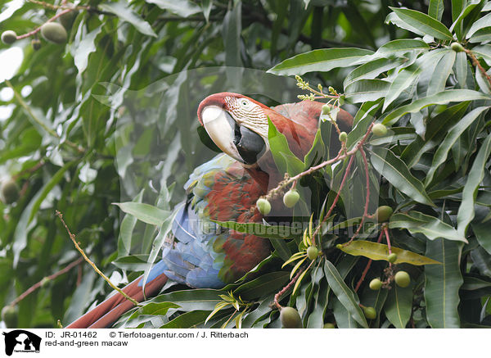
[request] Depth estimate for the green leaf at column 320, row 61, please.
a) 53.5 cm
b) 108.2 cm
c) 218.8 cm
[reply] b
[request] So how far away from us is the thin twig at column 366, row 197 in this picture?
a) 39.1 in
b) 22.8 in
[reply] a
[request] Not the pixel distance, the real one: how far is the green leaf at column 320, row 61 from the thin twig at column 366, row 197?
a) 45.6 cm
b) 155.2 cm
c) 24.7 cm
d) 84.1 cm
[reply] c
